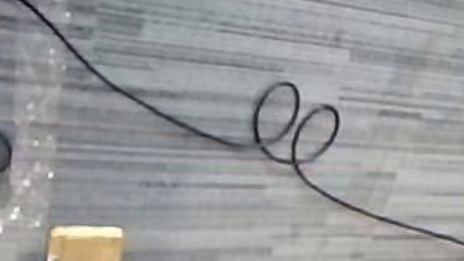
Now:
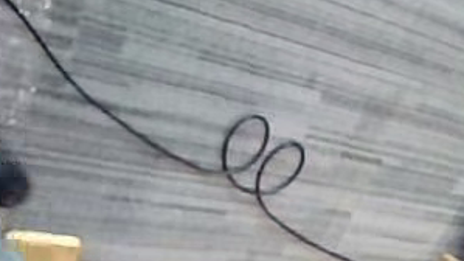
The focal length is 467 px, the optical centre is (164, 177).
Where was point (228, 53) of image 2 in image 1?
[249, 22]
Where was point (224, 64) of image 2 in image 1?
[245, 34]
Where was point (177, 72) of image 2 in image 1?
[199, 48]
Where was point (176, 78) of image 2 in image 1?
[198, 54]
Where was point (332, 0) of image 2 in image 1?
out of view
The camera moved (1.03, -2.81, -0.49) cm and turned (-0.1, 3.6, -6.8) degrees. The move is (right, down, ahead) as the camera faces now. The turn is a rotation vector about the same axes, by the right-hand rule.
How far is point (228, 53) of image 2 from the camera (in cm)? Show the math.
In image 1: (249, 22)
Lens distortion: small
Corrected for the turn = (249, 22) rotated by (0.1, -3.6, 6.8) degrees = (237, 32)
Shift in y = 32 − 53 = -21 px
Pixels from centre = 32 − 177 = -145 px
Depth = (focal length × move down − pixels from centre × move ahead) ÷ shift = (467 × (-2.81) − (-145) × (-0.49)) ÷ (-21) = (-1312.27 − 71.05) ÷ (-21) = -1383.32 ÷ (-21) = 65.9 cm
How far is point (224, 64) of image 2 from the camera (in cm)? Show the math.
In image 1: (245, 34)
Lens distortion: small
Corrected for the turn = (245, 34) rotated by (0.1, -3.6, 6.8) degrees = (231, 43)
Shift in y = 43 − 64 = -21 px
Pixels from centre = 43 − 177 = -134 px
Depth = (focal length × move down − pixels from centre × move ahead) ÷ shift = (467 × (-2.81) − (-134) × (-0.49)) ÷ (-21) = (-1312.27 − 65.66) ÷ (-21) = -1377.93 ÷ (-21) = 65.6 cm
